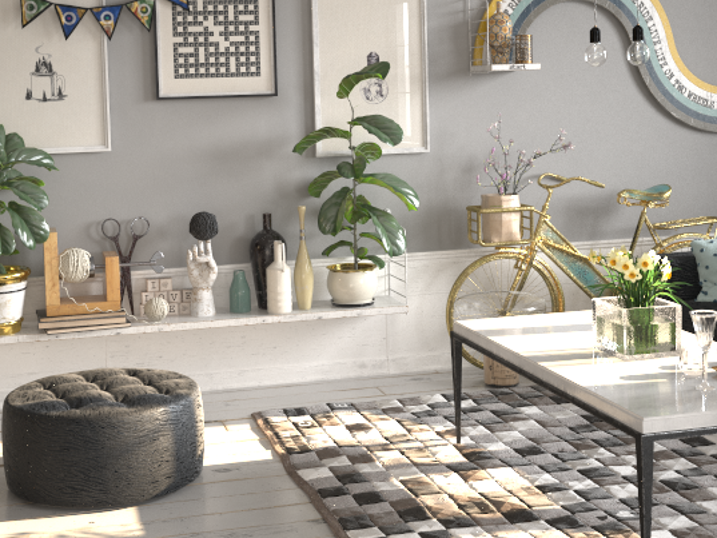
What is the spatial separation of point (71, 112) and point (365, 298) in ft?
5.28

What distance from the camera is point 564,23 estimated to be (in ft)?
19.6

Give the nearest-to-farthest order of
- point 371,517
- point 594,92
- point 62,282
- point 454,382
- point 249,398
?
point 371,517 → point 454,382 → point 62,282 → point 249,398 → point 594,92

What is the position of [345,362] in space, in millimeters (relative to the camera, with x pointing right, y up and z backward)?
(-68, -455, -5873)

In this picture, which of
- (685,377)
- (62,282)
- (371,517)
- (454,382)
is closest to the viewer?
(685,377)

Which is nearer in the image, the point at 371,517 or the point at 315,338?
the point at 371,517

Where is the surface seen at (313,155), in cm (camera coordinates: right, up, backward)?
(-22, 55, -570)

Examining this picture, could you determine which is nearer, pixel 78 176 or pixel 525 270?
pixel 78 176

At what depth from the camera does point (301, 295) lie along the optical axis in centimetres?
553

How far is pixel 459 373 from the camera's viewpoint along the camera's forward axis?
4.65m

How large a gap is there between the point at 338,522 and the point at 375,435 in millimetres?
962

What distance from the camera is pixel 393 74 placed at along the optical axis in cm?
573

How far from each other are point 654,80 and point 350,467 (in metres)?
2.85

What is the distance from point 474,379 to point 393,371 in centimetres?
41

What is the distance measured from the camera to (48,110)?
5295mm

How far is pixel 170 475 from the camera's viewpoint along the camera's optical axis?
165 inches

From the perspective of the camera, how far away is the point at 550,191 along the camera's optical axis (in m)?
5.85

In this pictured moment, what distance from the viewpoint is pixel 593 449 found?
4.63 m

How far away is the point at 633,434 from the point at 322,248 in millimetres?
2686

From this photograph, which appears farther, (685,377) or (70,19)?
(70,19)

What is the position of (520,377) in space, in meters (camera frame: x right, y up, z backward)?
(0.78, -0.52, -5.82)

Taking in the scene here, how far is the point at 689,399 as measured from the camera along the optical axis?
11.3 ft

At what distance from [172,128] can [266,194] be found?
0.55m
